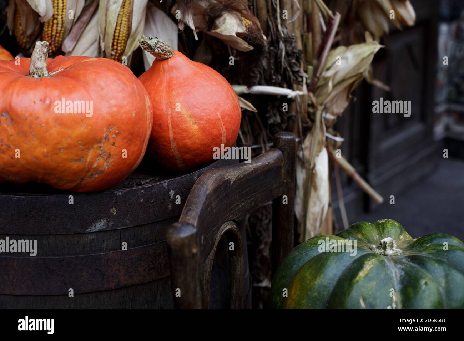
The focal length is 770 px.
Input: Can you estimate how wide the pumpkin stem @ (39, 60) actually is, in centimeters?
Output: About 2.5 centimeters, judging by the image.
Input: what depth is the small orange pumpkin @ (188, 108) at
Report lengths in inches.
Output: Looks like 50.8 inches.
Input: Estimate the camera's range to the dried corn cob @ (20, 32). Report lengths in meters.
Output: 1.526 meters or so.
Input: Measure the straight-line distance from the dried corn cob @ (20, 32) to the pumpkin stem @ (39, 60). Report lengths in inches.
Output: Roughly 14.4 inches in a straight line.
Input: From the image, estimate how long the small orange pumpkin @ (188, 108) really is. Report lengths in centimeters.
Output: 22.6 centimeters.
